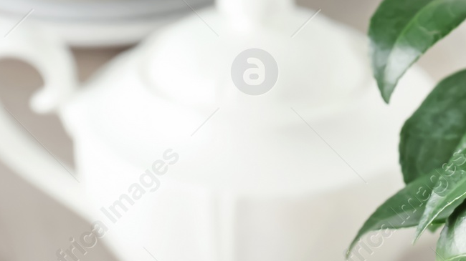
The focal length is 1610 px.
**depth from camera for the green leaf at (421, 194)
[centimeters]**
roughly 44.4 cm

